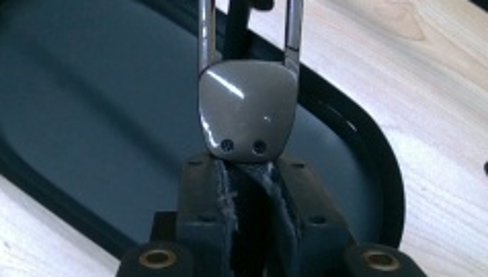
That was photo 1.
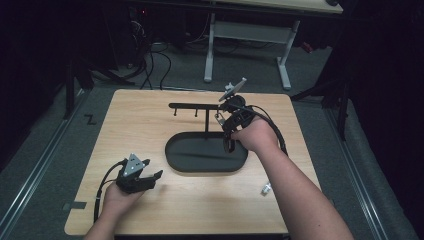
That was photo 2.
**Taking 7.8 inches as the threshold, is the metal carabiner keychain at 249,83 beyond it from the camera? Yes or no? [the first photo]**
no

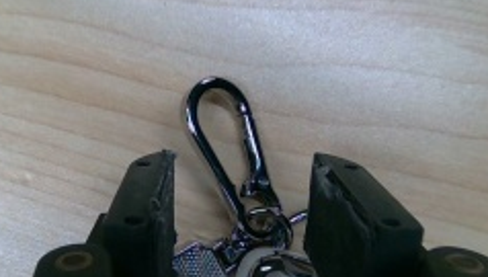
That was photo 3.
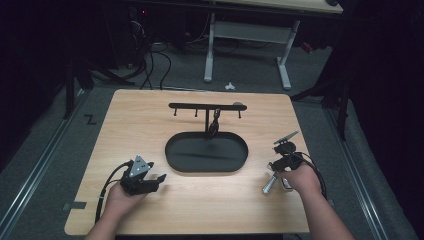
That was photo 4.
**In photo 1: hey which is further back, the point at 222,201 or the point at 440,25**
the point at 440,25

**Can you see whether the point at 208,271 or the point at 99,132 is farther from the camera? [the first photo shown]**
the point at 99,132

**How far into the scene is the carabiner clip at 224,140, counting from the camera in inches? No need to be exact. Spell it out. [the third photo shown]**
five inches

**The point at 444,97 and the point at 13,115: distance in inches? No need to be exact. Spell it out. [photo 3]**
five inches

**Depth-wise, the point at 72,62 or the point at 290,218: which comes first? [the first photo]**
the point at 290,218

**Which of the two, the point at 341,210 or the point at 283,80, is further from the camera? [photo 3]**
the point at 283,80

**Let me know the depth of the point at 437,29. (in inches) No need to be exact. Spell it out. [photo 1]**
thirteen inches

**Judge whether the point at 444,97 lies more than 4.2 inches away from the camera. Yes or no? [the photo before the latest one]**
yes

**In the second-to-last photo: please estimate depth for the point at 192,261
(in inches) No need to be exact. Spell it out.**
five inches

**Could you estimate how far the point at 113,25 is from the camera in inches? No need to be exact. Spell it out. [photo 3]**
five inches

